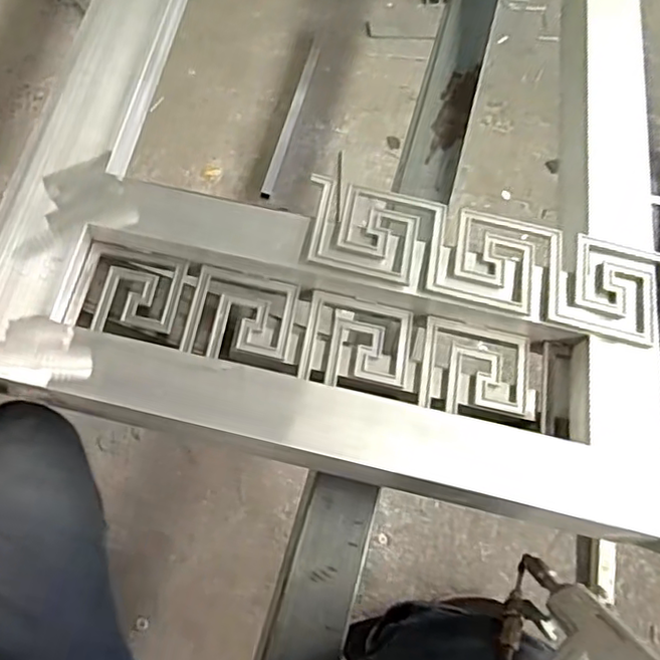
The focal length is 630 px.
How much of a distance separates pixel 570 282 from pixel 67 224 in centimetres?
54.5

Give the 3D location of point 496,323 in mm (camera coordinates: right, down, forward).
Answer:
(171, -7, 740)

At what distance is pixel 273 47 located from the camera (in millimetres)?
1464

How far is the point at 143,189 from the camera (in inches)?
26.70

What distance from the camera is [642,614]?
44.83 inches

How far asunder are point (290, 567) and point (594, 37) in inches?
30.30

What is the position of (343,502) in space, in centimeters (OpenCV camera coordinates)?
(0.4, 19.9, 73.6)

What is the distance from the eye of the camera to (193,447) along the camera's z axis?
1060 mm

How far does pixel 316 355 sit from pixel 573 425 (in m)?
0.27

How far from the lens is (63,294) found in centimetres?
62.1

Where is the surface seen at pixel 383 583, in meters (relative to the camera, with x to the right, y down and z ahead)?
(0.069, 0.409, 1.046)

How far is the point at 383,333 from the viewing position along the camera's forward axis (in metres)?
0.71

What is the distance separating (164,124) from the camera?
4.337ft

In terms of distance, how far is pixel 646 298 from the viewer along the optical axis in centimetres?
74.2

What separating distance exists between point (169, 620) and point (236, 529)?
17.3cm

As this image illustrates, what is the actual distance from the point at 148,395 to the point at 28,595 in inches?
7.83

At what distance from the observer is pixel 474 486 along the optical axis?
65.6 cm

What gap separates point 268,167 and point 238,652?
916 millimetres
